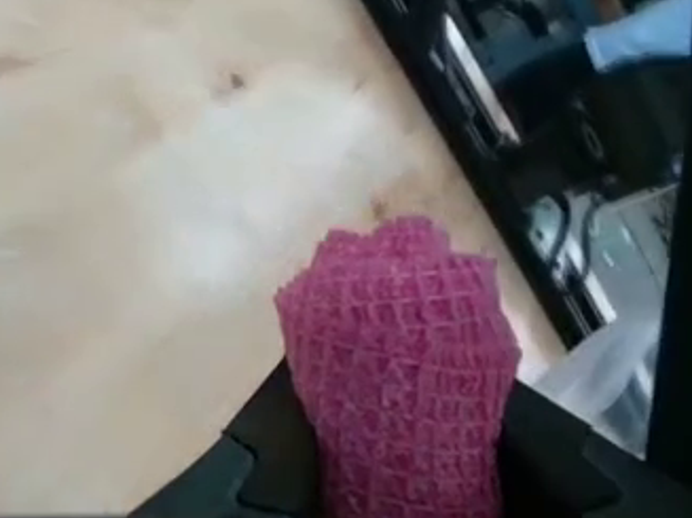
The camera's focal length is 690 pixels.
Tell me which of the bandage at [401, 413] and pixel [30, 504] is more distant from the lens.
Pixel [30, 504] is more distant.

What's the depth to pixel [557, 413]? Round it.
0.08 m, roughly.

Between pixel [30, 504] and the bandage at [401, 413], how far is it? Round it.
They're about 0.15 m apart.

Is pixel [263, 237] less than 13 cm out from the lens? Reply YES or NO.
NO

